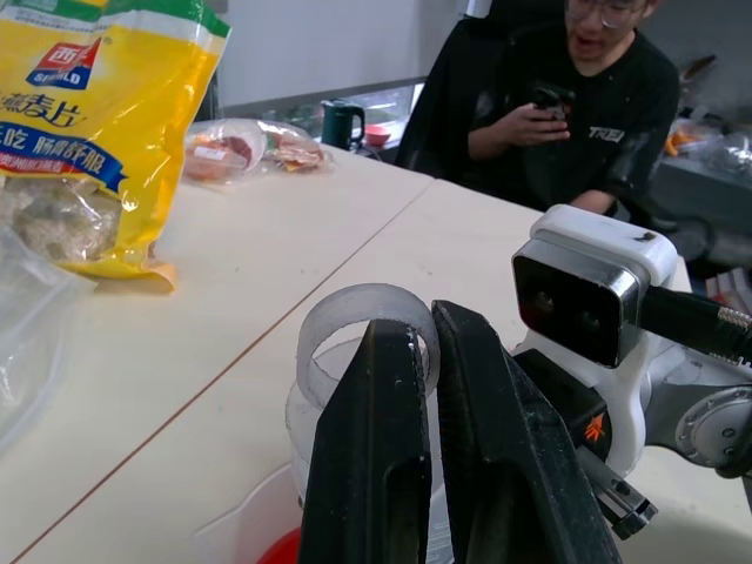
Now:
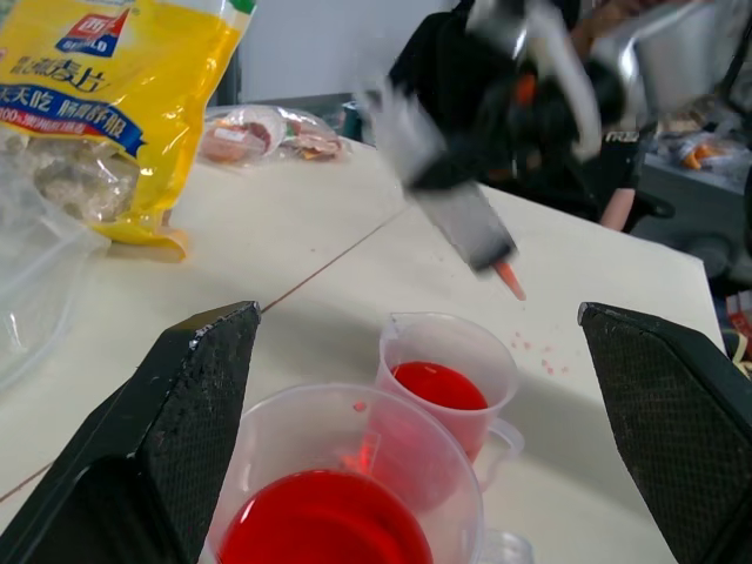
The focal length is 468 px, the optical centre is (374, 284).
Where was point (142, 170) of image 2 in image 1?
[125, 205]
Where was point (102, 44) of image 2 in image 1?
[75, 76]
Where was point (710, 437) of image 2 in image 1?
on the gripper
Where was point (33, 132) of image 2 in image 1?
[9, 171]
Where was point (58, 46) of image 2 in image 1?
[29, 79]
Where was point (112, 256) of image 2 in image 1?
[97, 293]
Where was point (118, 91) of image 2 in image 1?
[94, 124]
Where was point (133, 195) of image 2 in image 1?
[117, 231]
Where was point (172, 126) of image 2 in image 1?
[152, 157]
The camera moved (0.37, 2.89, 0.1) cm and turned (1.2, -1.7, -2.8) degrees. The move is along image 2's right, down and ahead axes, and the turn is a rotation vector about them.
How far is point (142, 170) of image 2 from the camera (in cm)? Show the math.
In image 1: (125, 205)
Lens distortion: small
Corrected for the turn = (125, 205) rotated by (-1.2, 1.7, 2.8) degrees = (147, 205)
Disparity in y = 205 - 170 = 35 px
Pixels from centre = 205 - 284 = -79 px
Depth = (focal length * move down - pixels from centre * move ahead) / disparity = (468 * 2.89 - (-79) * 0.1) / 35 = (1352.52 - (-7.9)) / 35 = 1360.42 / 35 = 38.9 cm
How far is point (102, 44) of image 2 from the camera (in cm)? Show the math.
In image 1: (75, 76)
Lens distortion: small
Corrected for the turn = (75, 76) rotated by (-1.2, 1.7, 2.8) degrees = (107, 78)
Disparity in y = 78 - 44 = 34 px
Pixels from centre = 78 - 284 = -206 px
Depth = (focal length * move down - pixels from centre * move ahead) / disparity = (468 * 2.89 - (-206) * 0.1) / 34 = (1352.52 - (-20.6)) / 34 = 1373.12 / 34 = 40.4 cm
